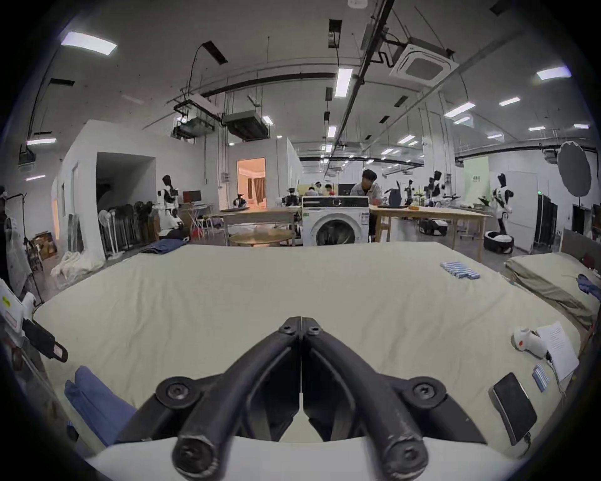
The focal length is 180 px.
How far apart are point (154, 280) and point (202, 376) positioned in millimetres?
533

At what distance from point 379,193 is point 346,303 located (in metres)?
2.312

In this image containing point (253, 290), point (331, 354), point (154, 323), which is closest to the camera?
point (331, 354)

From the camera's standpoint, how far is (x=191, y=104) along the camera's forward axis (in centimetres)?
310.3

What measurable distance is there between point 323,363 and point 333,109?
30.935ft

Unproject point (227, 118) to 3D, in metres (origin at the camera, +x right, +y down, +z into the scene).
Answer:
(-2.244, -3.748, 4.337)

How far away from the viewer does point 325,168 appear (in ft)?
26.173

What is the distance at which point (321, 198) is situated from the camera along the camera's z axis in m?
1.468

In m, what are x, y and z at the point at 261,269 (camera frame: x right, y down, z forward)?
(-0.161, 0.119, 0.712)

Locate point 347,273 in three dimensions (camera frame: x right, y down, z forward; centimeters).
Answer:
(17.8, 12.4, 64.9)

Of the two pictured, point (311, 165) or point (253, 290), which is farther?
point (311, 165)

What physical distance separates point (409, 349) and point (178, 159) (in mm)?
6414

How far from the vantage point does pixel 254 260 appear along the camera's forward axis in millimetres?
816

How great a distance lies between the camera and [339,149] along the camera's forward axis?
7.890 meters

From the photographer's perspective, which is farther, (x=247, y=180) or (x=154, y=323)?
(x=247, y=180)

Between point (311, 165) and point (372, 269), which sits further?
point (311, 165)

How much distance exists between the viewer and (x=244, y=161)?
6.237 meters

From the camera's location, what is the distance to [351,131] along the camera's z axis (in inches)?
312.45

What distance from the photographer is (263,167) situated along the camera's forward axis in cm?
636.3

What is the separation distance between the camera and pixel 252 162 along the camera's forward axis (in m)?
6.291

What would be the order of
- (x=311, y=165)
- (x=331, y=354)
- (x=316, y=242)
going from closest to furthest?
(x=331, y=354)
(x=316, y=242)
(x=311, y=165)

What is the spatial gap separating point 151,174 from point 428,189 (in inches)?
299.84

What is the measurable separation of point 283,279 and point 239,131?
5918 millimetres
